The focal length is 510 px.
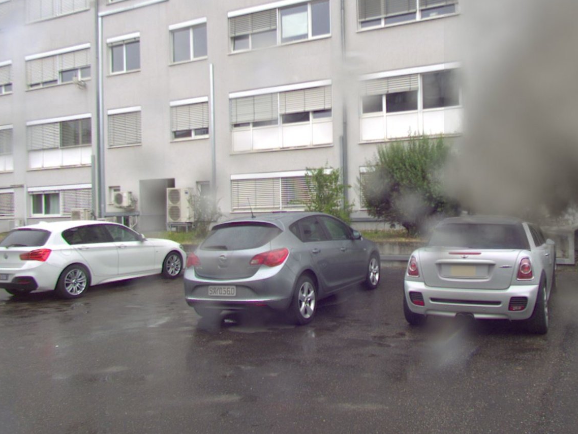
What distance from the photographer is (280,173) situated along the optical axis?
18.5 m

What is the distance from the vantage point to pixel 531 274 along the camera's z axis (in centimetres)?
557

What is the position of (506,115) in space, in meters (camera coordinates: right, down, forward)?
(6.56, -2.98, 14.97)

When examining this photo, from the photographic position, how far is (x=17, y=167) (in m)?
25.1

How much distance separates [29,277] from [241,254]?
4.92m

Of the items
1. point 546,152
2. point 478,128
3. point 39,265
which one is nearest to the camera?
point 39,265

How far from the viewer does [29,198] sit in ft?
81.6

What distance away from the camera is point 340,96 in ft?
57.2

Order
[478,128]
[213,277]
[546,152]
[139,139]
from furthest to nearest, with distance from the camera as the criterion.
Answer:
[139,139]
[478,128]
[546,152]
[213,277]

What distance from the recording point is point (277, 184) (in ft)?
61.3

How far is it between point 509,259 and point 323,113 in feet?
54.7

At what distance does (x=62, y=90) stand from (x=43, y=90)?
4.00 ft

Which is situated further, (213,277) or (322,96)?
(322,96)

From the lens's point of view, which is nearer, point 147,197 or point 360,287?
point 360,287

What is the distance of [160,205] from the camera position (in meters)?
22.8

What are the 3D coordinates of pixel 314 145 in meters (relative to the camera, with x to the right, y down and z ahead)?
(0.93, -2.49, 18.02)

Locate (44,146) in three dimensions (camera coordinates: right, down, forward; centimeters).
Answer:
(-1147, -321, 2429)

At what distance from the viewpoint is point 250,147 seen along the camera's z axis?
1929 cm

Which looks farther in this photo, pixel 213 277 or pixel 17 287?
pixel 17 287

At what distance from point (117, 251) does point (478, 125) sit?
440 inches

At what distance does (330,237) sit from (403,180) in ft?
14.8

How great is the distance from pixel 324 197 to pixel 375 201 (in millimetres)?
3021

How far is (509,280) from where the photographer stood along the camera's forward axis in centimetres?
564
